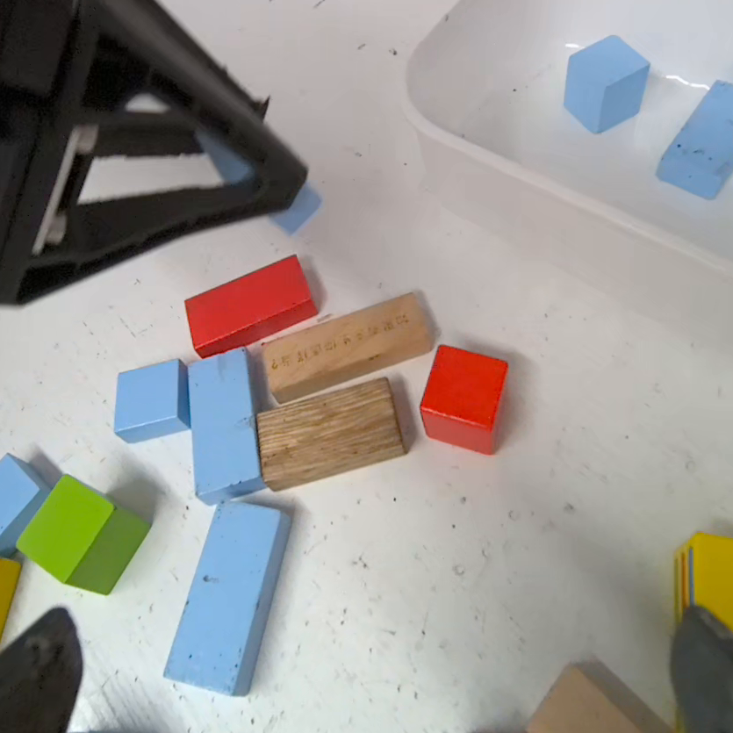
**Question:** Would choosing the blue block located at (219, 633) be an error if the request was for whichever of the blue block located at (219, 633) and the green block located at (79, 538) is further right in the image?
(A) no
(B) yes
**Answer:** A

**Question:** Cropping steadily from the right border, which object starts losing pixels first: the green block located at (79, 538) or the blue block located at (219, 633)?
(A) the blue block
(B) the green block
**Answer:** A

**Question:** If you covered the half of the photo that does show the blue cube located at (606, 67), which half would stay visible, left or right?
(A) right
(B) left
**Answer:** B

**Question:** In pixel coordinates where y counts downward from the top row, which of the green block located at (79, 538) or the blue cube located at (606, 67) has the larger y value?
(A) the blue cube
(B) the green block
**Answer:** B

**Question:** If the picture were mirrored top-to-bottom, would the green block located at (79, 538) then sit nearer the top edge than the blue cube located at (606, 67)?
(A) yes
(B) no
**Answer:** A

